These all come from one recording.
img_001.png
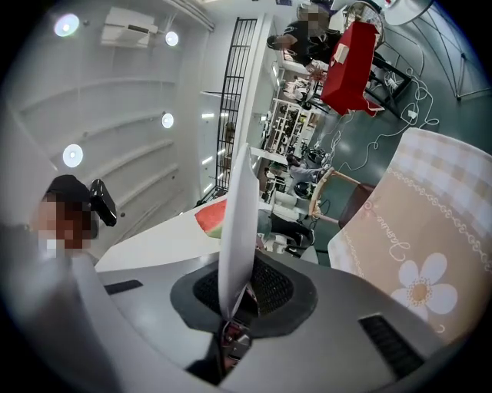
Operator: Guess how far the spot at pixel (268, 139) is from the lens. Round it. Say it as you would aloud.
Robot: Four hundred twenty-three centimetres.
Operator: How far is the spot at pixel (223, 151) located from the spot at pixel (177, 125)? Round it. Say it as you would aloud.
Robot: Two hundred forty-eight centimetres.
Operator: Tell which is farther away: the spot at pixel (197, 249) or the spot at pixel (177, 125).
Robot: The spot at pixel (177, 125).
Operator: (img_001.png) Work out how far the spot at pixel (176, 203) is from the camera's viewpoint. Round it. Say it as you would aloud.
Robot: Six hundred thirty-five centimetres.
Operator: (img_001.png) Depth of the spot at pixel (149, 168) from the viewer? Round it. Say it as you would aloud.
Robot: Four hundred twenty-six centimetres.
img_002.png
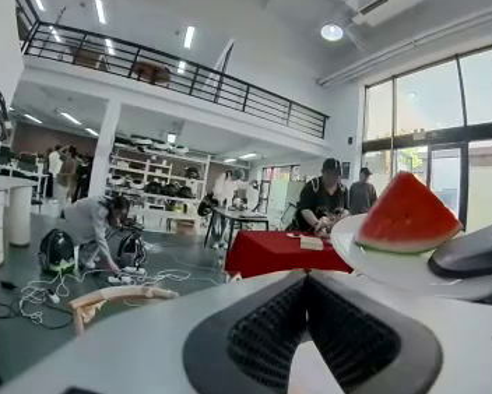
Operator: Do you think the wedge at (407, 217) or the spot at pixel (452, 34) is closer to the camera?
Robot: The wedge at (407, 217).
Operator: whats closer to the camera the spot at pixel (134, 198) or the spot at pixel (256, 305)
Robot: The spot at pixel (256, 305).
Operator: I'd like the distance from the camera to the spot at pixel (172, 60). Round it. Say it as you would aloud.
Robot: Four hundred twenty-seven centimetres.
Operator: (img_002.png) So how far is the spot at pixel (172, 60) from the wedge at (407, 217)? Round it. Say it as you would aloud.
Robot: Five hundred forty-five centimetres.
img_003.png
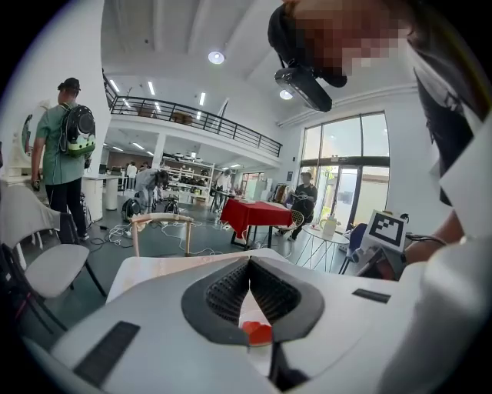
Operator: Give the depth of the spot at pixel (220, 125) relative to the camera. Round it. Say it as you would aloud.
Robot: Four hundred twenty-one centimetres.
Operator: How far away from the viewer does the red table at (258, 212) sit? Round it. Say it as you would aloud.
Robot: One hundred thirty-one centimetres.
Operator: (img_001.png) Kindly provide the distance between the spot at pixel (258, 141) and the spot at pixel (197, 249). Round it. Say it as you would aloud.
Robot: Four hundred ninety-four centimetres.
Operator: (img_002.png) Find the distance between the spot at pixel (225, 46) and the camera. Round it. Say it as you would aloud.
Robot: Four hundred seventy-six centimetres.
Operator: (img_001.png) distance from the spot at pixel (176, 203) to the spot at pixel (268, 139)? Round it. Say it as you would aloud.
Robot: Six hundred eleven centimetres.
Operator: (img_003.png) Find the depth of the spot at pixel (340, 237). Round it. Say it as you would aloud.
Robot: Ninety-five centimetres.
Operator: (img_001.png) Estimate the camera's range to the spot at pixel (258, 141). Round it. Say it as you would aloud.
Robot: Five hundred fourteen centimetres.
